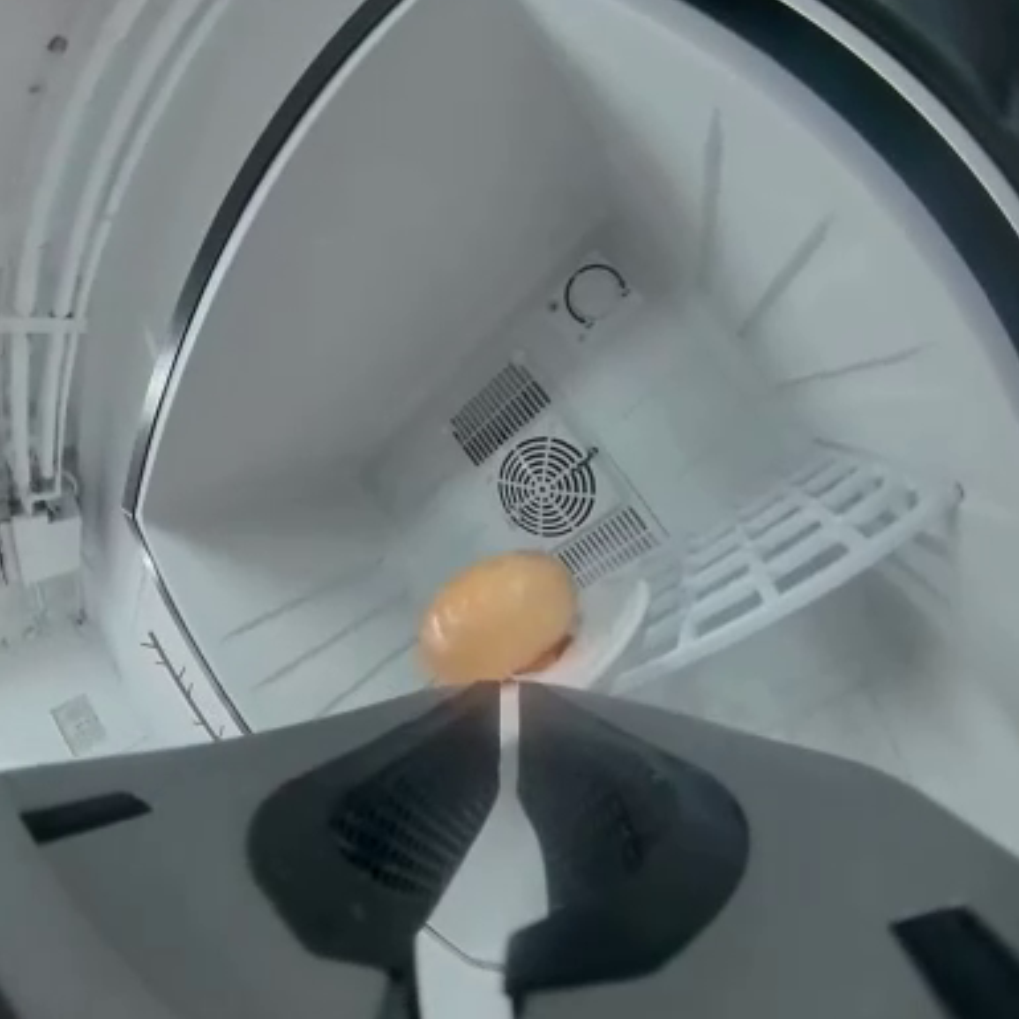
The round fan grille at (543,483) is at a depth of 31.7 centimeters.
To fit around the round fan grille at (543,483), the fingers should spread 7.9 centimeters.
